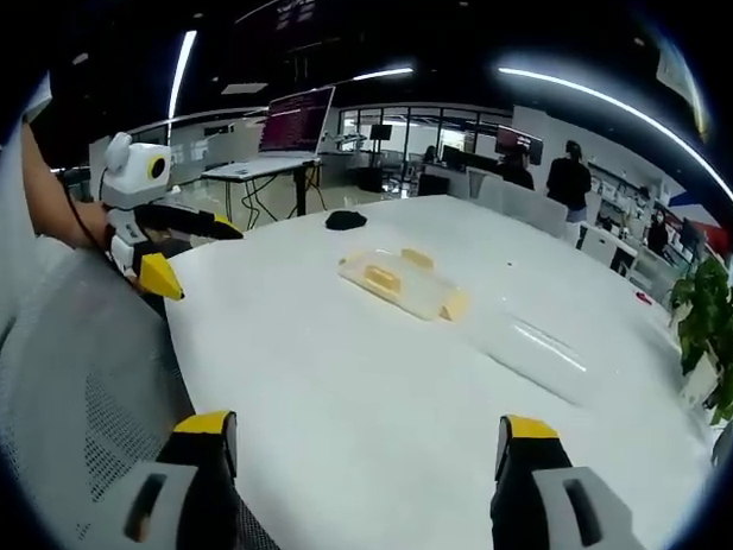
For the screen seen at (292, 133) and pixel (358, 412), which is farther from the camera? The screen seen at (292, 133).
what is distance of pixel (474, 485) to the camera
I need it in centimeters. ~13 cm.
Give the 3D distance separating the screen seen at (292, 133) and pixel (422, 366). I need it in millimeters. ~767 mm.
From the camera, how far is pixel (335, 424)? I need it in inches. ~7 in.
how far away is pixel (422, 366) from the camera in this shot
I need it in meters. ~0.24 m.
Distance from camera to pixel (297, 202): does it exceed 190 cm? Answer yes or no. No.
